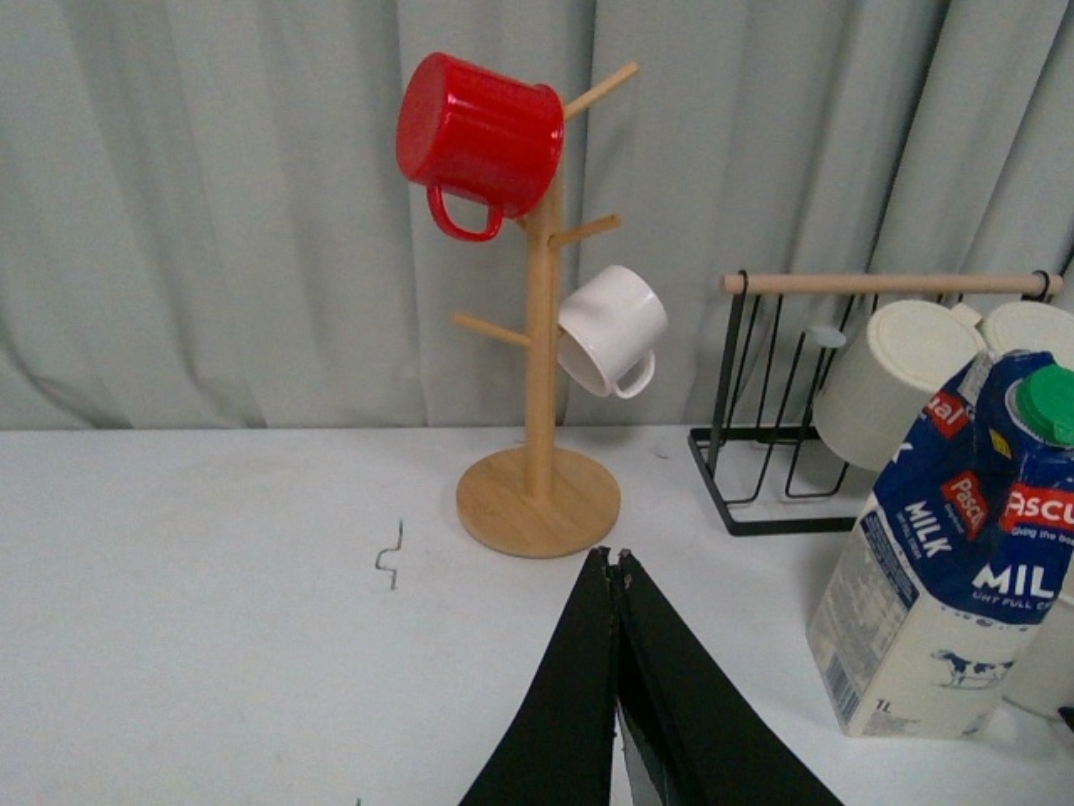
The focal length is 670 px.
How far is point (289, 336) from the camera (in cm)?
53.5
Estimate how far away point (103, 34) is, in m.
0.414
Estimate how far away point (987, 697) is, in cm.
32.6
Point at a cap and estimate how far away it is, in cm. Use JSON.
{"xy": [1046, 393], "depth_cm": 26.3}
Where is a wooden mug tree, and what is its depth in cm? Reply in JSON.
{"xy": [539, 499], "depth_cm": 50.8}
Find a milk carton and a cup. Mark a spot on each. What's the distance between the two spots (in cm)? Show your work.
Milk carton: pixel (948, 575), depth ≈ 29.2 cm
Cup: pixel (613, 319), depth ≈ 44.9 cm
Offset across the image ≈ 18.6 cm
Depth offset = 44.9 − 29.2 = 15.7 cm
Total distance = √(offset across the image² + depth offset²) = √(18.6² + 15.7²) = 24.3 cm
